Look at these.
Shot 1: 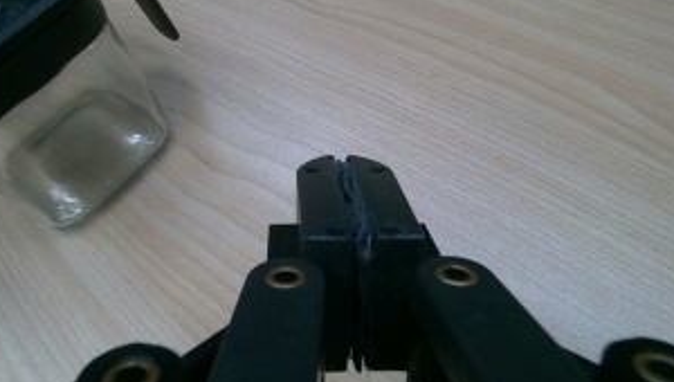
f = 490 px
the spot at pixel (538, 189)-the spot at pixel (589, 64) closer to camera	spot at pixel (538, 189)
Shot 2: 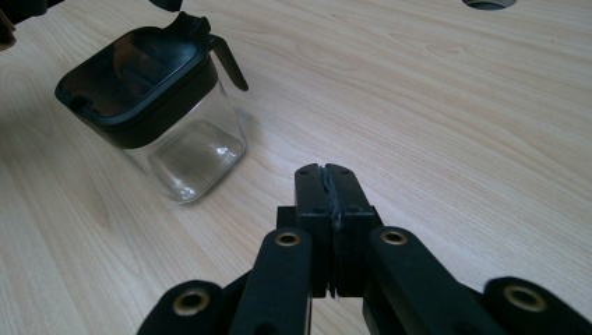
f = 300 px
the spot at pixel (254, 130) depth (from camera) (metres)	0.25
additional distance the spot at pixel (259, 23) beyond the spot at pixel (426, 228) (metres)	0.17
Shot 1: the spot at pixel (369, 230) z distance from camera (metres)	0.08
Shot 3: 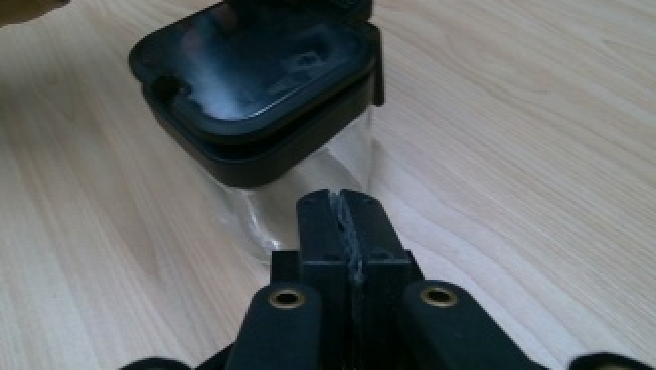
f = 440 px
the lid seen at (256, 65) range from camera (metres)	0.16
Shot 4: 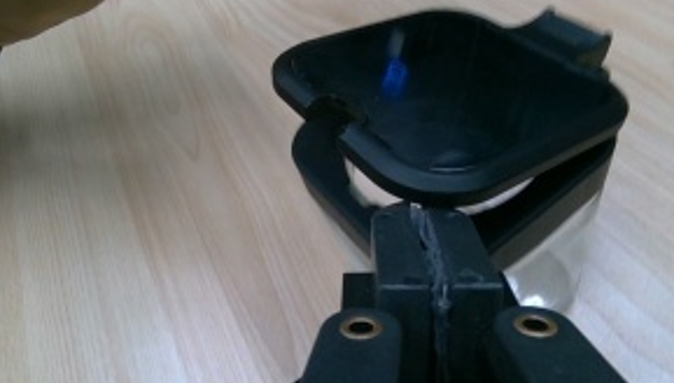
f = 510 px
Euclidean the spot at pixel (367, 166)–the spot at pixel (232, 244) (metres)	0.15
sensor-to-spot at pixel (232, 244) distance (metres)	0.24
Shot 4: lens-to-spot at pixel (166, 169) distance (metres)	0.29
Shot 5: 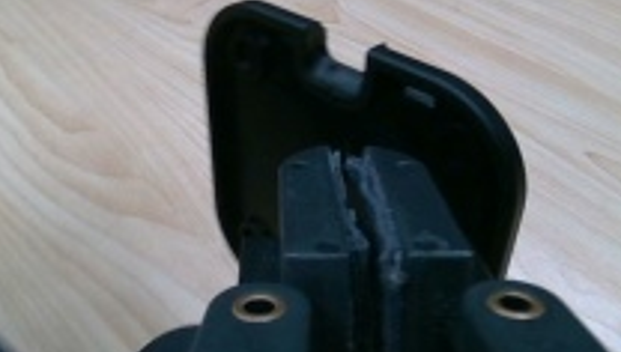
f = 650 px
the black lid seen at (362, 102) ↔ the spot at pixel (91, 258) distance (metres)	0.21
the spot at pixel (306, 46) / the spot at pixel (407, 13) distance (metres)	0.28
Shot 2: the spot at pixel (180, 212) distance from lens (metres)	0.21
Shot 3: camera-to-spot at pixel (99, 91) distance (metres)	0.30
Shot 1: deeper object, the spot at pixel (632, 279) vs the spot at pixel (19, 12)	spot at pixel (632, 279)
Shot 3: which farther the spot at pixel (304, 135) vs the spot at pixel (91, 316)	spot at pixel (91, 316)
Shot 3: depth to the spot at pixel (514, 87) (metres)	0.27
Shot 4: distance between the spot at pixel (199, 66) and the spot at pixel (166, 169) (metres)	0.09
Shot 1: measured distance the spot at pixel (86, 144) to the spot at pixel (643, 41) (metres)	0.24
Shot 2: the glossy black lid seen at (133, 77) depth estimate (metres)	0.16
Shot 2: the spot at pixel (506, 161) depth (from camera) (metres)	0.20
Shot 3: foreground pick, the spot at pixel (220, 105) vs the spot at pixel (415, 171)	spot at pixel (220, 105)
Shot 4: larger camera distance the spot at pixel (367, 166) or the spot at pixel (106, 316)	spot at pixel (106, 316)
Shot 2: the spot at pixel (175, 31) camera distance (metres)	0.18
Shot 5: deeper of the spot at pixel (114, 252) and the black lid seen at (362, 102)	spot at pixel (114, 252)
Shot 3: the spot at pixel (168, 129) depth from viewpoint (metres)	0.16
